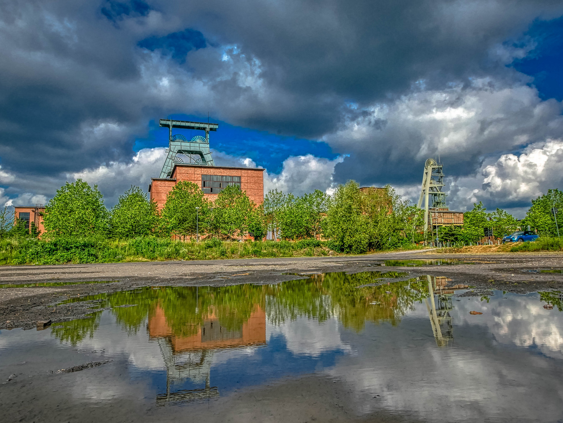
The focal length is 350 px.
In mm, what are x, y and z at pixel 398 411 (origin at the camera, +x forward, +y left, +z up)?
(2670, -908, -1539)

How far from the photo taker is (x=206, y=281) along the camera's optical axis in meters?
12.4

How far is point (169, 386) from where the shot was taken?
10.9 ft

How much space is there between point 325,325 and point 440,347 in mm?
1786

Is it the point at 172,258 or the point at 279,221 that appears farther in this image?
the point at 279,221

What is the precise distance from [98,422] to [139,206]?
185 feet

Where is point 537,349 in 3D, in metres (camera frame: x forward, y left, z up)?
(3.92, -2.92, -1.57)

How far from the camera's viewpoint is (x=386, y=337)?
4.56 m

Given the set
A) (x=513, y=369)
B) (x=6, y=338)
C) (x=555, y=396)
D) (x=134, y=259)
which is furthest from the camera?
(x=134, y=259)

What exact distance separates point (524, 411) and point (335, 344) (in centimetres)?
218

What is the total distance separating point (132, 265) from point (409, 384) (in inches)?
921

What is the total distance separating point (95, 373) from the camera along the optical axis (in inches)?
145

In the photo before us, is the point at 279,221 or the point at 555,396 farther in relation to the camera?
the point at 279,221

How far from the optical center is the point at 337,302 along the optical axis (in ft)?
23.9

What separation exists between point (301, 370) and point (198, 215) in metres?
54.3

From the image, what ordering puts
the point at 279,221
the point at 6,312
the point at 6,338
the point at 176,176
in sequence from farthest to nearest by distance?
the point at 176,176
the point at 279,221
the point at 6,312
the point at 6,338

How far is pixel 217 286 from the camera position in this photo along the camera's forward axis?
10.7 metres

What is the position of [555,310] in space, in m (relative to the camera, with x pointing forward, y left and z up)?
(5.80, -4.65, -1.67)

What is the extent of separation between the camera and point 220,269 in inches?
727

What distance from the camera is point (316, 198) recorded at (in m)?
55.8

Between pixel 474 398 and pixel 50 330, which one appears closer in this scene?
pixel 474 398

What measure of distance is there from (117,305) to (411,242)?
60968 mm

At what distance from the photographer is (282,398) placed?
295cm
